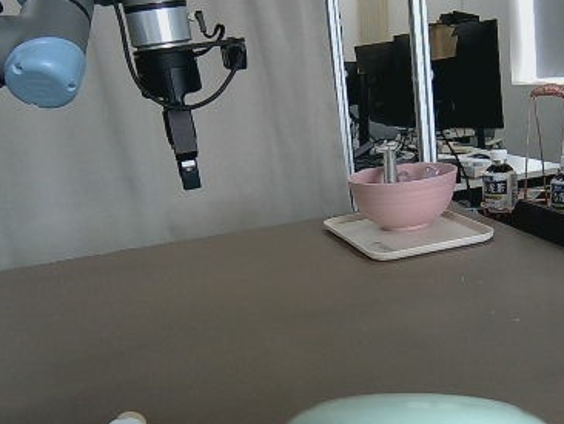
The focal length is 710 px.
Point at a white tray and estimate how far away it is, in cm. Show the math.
Position in the image: (455, 230)
Edges: (341, 237), (492, 232)
Span in the image = sqrt((492 - 341)^2 + (237 - 232)^2) = 151 px
Physical span: about 25.3 cm
Distance = focal length * physical span / span in the image = 710 * 25.3 / 151 = 119.0 cm
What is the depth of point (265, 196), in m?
2.00
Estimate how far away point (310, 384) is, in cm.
71.5
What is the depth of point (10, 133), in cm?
182.0
